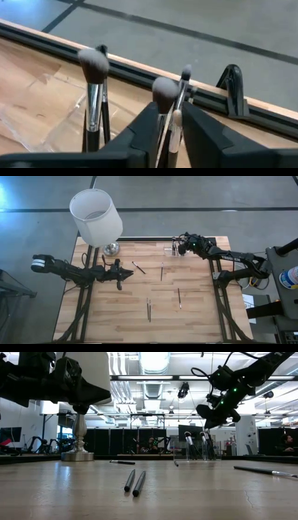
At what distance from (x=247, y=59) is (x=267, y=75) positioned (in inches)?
7.19

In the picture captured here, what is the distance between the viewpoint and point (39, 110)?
0.857 ft

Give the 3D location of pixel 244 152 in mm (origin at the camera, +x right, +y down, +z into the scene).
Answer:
(28, 20, 56)

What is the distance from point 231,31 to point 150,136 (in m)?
1.736

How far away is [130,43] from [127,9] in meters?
0.453

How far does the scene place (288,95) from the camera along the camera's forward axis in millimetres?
1237

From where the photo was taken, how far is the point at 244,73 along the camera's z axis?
1.345 meters

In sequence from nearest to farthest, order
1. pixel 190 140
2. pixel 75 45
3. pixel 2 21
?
pixel 190 140 → pixel 75 45 → pixel 2 21

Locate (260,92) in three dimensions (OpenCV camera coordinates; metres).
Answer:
(0.747, 0.053, 1.260)

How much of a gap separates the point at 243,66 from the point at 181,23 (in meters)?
0.624

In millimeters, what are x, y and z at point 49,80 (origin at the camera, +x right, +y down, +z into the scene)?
(-149, -6, 290)

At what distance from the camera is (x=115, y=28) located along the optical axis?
1.621 m

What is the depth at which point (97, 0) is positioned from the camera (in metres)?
1.854

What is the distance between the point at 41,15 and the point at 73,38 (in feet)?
1.567

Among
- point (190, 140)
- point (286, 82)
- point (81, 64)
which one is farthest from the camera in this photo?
point (286, 82)

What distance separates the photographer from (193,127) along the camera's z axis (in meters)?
0.084

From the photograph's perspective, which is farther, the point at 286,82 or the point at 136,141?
the point at 286,82

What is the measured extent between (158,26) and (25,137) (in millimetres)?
1518

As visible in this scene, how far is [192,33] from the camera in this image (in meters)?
1.580

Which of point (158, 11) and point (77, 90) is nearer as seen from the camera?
point (77, 90)

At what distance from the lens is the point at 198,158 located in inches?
3.15

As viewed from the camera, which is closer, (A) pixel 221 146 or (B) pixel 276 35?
(A) pixel 221 146

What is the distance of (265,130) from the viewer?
238 millimetres
